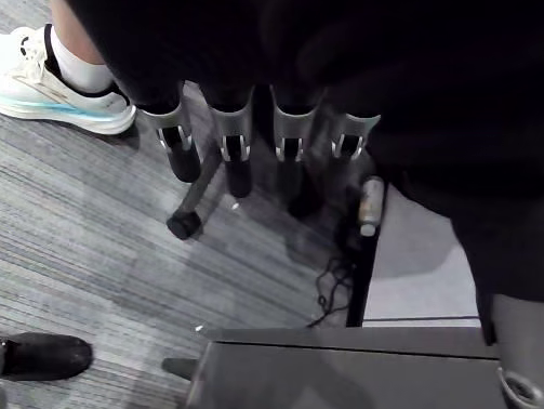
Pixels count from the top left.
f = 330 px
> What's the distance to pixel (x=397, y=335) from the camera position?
Approx. 24 centimeters.
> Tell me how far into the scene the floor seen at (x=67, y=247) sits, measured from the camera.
Approx. 56 centimeters.
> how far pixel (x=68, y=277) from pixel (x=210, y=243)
Approx. 24 centimeters.
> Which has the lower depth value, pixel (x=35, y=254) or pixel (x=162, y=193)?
Pixel (x=35, y=254).
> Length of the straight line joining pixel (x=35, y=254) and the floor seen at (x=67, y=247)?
Approx. 4 centimeters.
